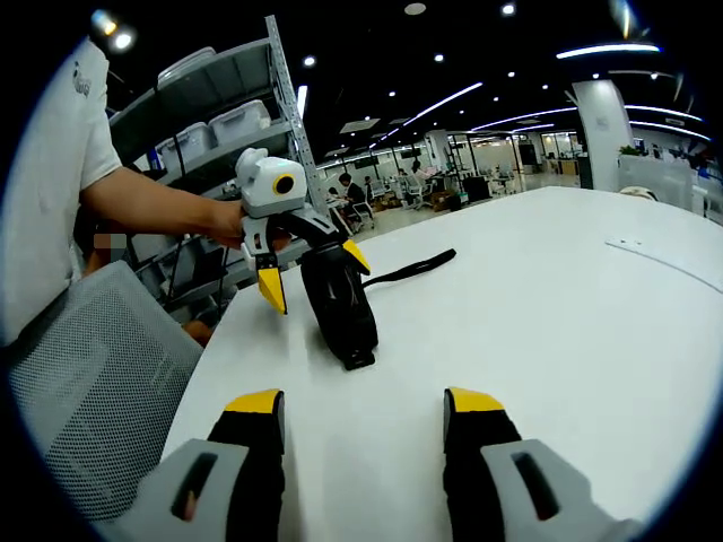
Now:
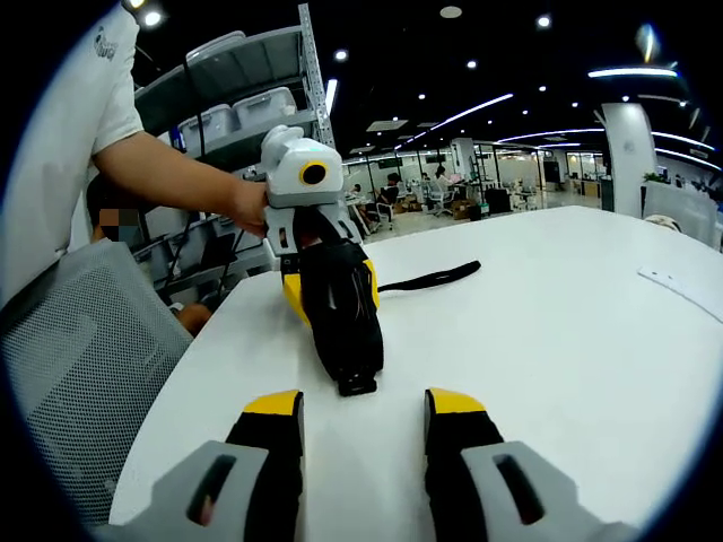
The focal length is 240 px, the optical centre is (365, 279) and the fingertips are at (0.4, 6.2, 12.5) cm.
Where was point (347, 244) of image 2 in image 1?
[337, 246]
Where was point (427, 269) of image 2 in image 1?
[408, 261]
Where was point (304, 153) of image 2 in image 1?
[274, 168]
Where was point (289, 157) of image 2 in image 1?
[262, 173]
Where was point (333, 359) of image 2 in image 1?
[335, 346]
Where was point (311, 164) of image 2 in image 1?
[281, 177]
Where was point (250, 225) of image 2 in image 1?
[230, 239]
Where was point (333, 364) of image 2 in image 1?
[335, 351]
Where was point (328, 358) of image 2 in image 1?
[331, 347]
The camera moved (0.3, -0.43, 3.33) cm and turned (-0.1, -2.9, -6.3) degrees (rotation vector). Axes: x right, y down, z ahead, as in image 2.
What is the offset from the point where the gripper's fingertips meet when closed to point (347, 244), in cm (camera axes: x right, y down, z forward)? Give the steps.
Same point in image 1: (337, 246)
Lens distortion: small
Corrected for the turn = (337, 246) rotated by (0.1, 2.9, 6.3) degrees = (353, 244)
Disparity in x = 353 − 347 = 6 px, too small to triangulate
Depth ≈ 16.4 cm
Right of the camera = (x − centre x) × depth ÷ focal length = (347 − 365) × 16.4 ÷ 240 = -1.2 cm
Down from the camera = (y − centre y) × depth ÷ focal length = (244 − 279) × 16.4 ÷ 240 = -2.4 cm
From the fingertips = (right, down, depth) − fingertips = (-1.2, -2.4, 16.4) − (0.4, 6.2, 12.5) = (-1.6, -8.6, 3.9) cm
If I closed now, would that point be between the fingertips? no
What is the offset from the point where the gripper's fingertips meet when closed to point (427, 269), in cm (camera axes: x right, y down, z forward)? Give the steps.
Same point in image 1: (408, 261)
Lens distortion: small
Corrected for the turn = (408, 261) rotated by (0.1, 2.9, 6.3) degrees = (422, 266)
Disparity in x = 422 − 427 = -5 px, too small to triangulate
Depth ≈ 31.9 cm
Right of the camera ≈ 8.5 cm
Down from the camera ≈ -1.4 cm
From the fingertips = (right, down, depth) − fingertips = (8.5, -1.4, 31.9) − (0.4, 6.2, 12.5) = (8.1, -7.6, 19.4) cm
If I closed now, would that point be between the fingertips? no
